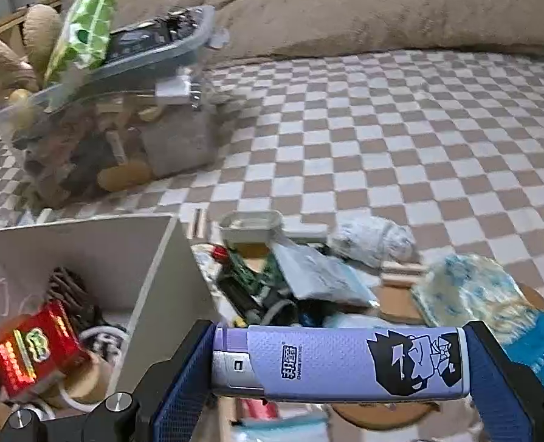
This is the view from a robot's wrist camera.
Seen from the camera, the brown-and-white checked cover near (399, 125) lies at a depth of 54.4 cm.
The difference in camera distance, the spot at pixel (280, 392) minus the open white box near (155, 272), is -13.3 cm.
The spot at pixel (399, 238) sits 31.7 cm from the camera.
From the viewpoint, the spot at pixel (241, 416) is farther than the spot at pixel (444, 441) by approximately 3.9 cm.
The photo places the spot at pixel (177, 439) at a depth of 7.5 cm.
